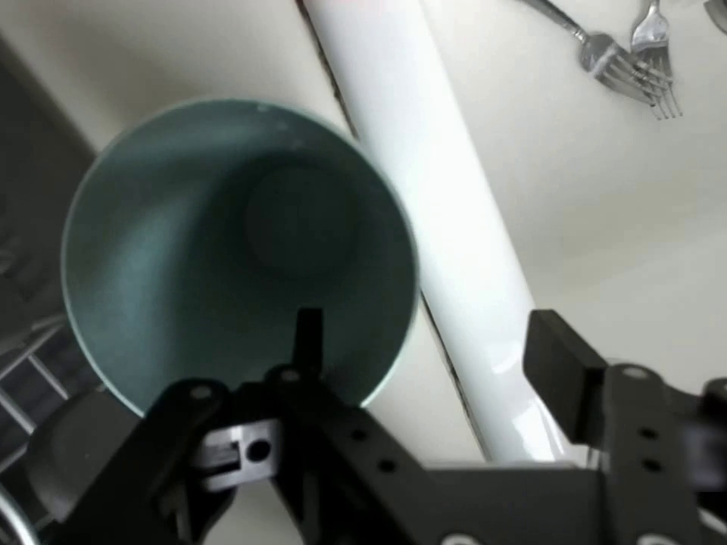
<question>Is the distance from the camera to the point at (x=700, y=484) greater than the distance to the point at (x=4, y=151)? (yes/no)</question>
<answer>no</answer>
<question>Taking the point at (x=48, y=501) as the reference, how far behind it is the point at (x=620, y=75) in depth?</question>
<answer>around 28.0cm</answer>
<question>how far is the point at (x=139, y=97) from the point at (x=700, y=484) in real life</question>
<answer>around 25.1cm</answer>
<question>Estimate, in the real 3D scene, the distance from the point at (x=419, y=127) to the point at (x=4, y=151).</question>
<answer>around 18.2cm</answer>
